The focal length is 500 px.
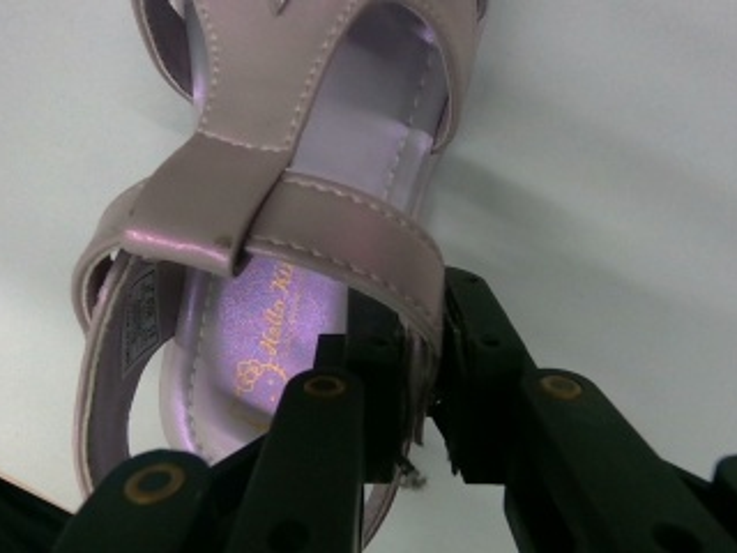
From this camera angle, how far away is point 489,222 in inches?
5.11

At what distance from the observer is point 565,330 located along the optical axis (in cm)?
13.3

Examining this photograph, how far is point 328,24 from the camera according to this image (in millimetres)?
74

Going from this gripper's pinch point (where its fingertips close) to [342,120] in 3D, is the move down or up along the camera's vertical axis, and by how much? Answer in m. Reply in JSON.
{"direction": "up", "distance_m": 0.043}

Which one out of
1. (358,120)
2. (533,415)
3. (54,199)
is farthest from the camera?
(54,199)

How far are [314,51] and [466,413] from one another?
2.32 inches

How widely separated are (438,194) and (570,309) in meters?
0.046

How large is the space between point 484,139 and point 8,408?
16.3 centimetres

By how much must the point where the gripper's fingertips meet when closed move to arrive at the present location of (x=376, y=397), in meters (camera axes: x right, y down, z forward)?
(-0.007, 0.012, -0.036)

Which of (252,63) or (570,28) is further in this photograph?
(570,28)

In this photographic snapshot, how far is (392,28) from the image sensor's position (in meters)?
0.095

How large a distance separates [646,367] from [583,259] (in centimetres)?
3.4

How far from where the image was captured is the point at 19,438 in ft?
0.510

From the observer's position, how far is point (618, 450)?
58 mm

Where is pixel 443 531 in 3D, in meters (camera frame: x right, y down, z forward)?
(0.023, 0.077, 0.150)

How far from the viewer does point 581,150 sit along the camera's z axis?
124mm

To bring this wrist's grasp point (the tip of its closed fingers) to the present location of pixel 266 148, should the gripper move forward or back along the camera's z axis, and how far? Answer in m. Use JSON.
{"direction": "back", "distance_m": 0.036}

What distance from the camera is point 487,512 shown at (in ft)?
0.483

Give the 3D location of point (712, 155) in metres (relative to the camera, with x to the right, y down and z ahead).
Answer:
(0.084, -0.030, 0.121)

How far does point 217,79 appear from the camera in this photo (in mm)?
76

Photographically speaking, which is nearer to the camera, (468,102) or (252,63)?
(252,63)

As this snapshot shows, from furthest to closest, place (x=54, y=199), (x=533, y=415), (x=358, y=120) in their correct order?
1. (x=54, y=199)
2. (x=358, y=120)
3. (x=533, y=415)

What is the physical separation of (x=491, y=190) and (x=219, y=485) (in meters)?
0.096

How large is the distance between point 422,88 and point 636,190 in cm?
5.9

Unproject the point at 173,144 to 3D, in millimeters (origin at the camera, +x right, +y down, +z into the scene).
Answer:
(-53, -36, 135)

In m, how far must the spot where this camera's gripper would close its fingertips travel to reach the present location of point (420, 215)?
0.030
